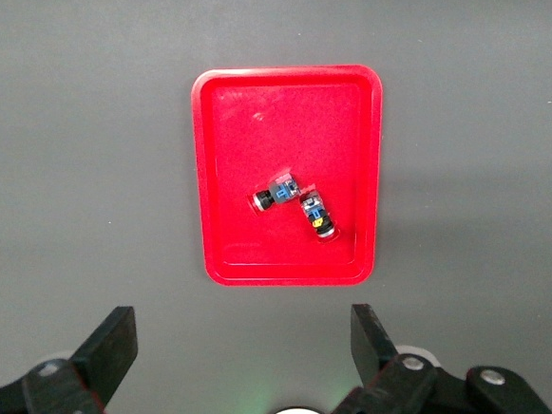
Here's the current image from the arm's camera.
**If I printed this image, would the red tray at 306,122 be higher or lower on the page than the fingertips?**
The red tray at 306,122 is higher in the image.

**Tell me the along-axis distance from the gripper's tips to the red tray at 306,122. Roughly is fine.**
Around 39cm forward.

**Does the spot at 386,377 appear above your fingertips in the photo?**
No.

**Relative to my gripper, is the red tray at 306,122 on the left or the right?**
Should be right.

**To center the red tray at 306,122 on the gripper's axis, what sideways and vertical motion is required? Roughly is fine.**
Move the gripper 7cm right and 13cm up.

